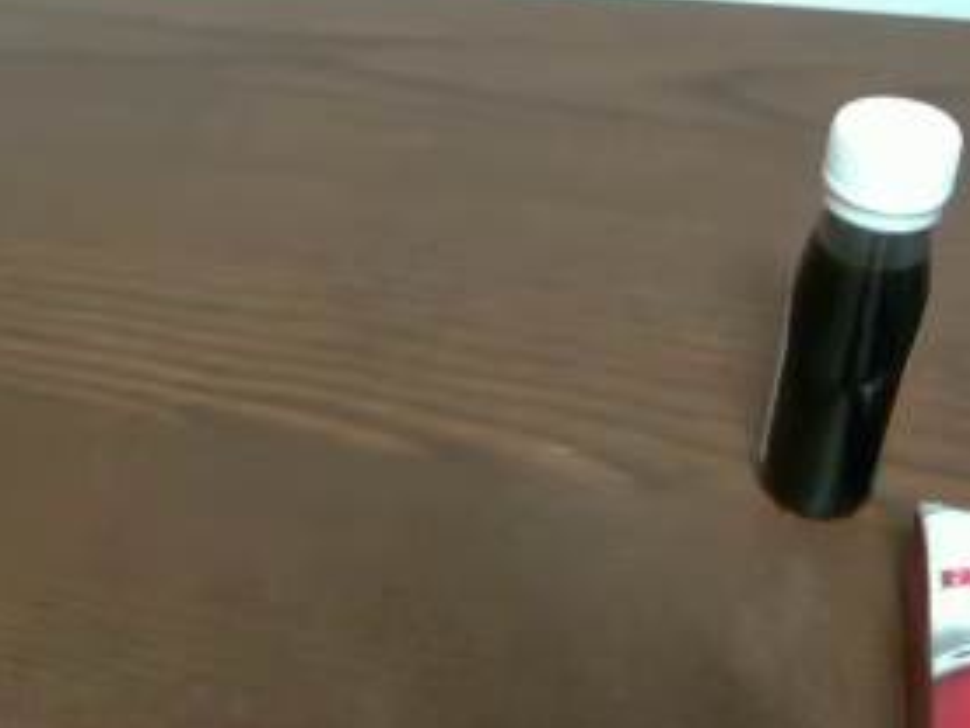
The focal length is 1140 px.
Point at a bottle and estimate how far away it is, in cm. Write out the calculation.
Position in the image: (894, 138)
Edge pixels: (792, 292), (918, 322)
Apparent span = √((918 - 792)² + (322 - 292)²) = 130 px
True span ≈ 3.1 cm
Depth = focal length · true span / apparent span = 1140 · 3.1 / 130 = 27.2 cm
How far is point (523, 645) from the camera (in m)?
0.285
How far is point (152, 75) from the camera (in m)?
0.535
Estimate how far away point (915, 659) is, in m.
0.263
